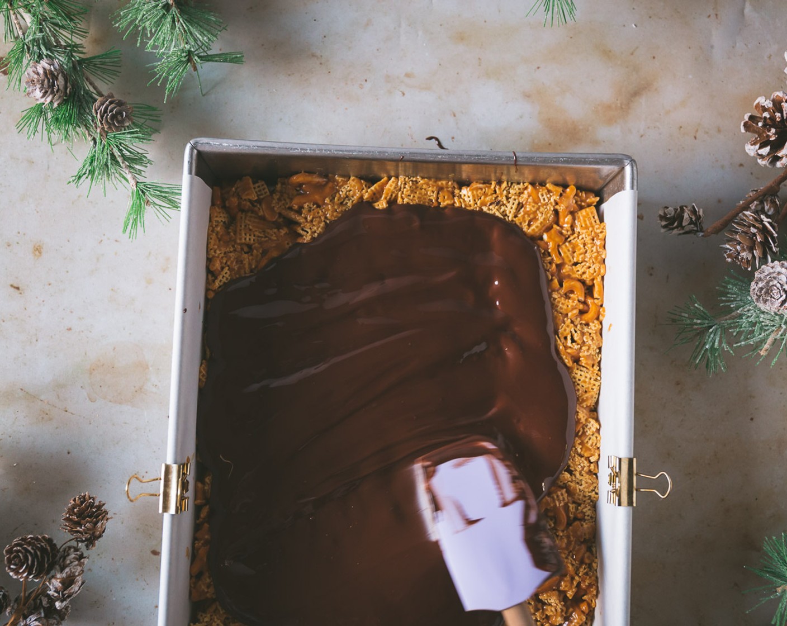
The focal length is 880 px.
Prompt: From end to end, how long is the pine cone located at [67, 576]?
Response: Best guess, 37 millimeters.

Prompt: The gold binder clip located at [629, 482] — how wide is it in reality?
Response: roughly 26 millimeters

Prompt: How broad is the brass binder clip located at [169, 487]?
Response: 27 millimeters, roughly.

